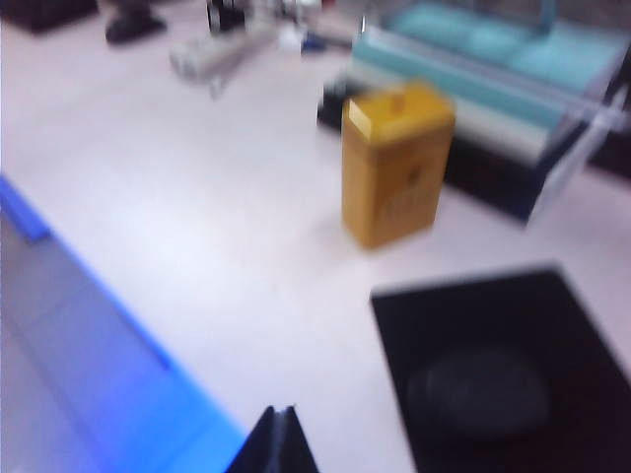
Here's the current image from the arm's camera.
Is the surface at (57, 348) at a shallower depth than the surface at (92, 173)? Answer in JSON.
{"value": false}

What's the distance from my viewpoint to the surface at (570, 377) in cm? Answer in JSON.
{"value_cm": 34.5}

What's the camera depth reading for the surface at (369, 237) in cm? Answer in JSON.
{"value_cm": 42.3}

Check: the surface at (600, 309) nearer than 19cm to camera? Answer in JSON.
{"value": false}

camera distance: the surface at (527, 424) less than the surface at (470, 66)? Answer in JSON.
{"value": true}

